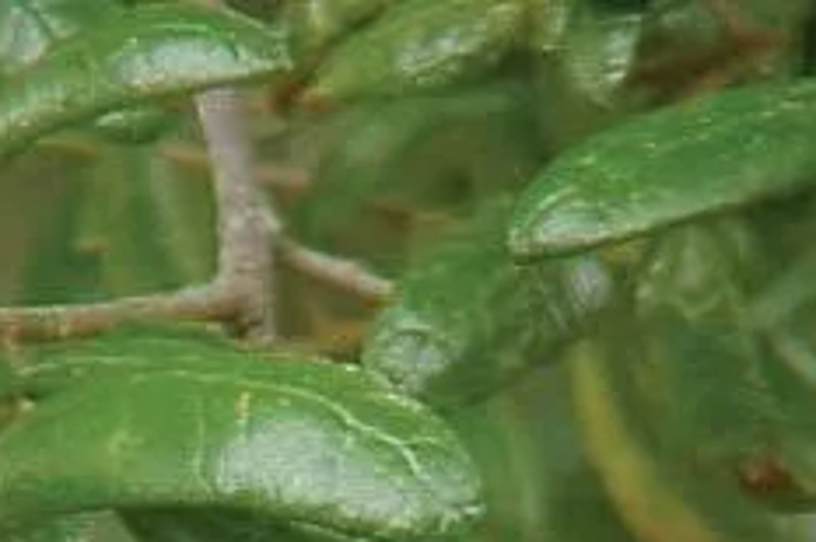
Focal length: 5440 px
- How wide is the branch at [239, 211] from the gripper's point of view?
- I'd put it at 0.5 cm.
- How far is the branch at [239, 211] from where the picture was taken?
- Somewhere near 53.9 cm.
